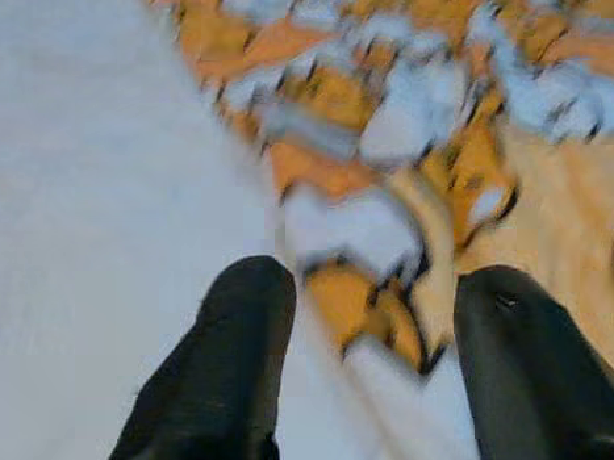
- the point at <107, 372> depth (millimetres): 311
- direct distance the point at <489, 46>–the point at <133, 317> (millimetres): 419
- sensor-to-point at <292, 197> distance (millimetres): 396
